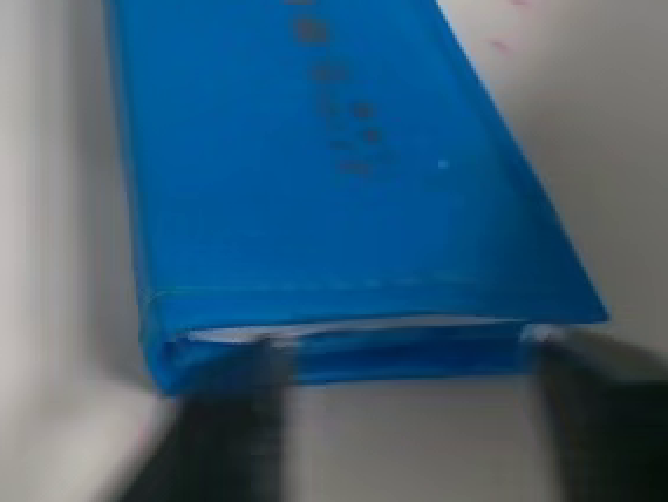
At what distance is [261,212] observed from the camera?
0.537 feet

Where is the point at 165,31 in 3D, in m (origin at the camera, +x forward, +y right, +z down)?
(0.200, -0.037, -0.047)

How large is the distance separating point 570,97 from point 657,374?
19.1 centimetres

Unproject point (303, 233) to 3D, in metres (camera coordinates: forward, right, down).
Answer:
(0.162, -0.005, -0.003)

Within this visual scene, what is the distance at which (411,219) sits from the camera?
0.171 metres

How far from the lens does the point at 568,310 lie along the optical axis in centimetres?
16.3

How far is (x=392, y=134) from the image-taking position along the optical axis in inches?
7.46

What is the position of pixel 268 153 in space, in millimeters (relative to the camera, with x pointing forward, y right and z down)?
(177, -13, -19)

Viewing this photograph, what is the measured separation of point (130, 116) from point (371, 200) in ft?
0.160

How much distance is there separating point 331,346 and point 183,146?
0.158ft

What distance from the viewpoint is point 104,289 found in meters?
0.169

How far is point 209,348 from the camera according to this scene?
14.5 centimetres

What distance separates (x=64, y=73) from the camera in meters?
0.213

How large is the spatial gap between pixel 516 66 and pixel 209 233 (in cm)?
14.4

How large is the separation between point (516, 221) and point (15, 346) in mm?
95

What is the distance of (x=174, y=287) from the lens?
0.146 m

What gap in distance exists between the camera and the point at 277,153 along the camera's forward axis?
0.177 m
